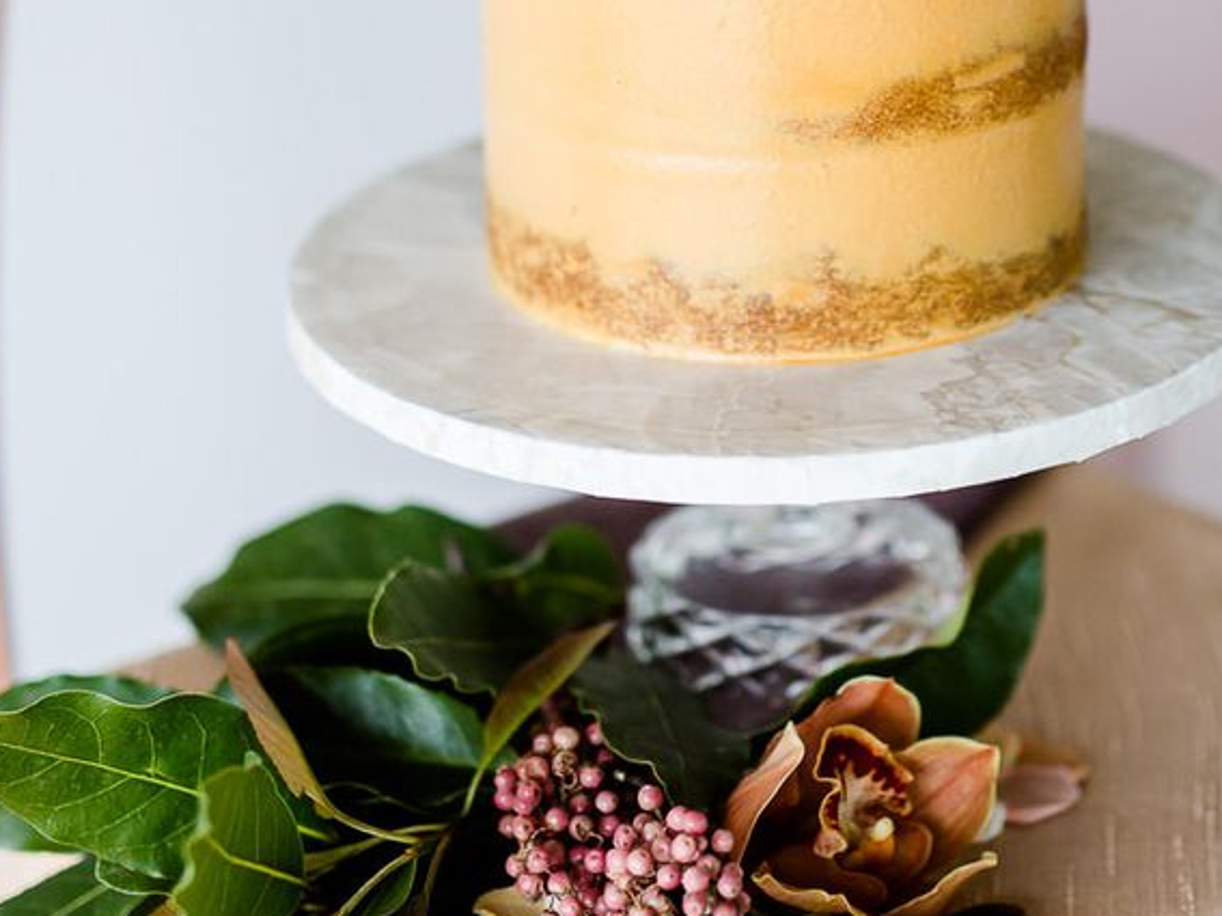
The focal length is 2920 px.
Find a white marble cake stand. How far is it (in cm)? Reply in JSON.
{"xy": [774, 419], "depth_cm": 76.1}
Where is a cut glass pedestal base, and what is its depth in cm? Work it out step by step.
Location: (787, 598)
Opposite edges: (628, 623), (964, 563)
Size in pixels = sqrt((964 - 628)**2 + (623 - 563)**2) = 341 px
Real size ~ 10.8 cm
Depth = focal length * real size / size in pixels = 2920 * 10.8 / 341 = 92.5 cm
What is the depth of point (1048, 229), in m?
0.818
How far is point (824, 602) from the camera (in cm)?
91.4
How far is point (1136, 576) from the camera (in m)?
1.048
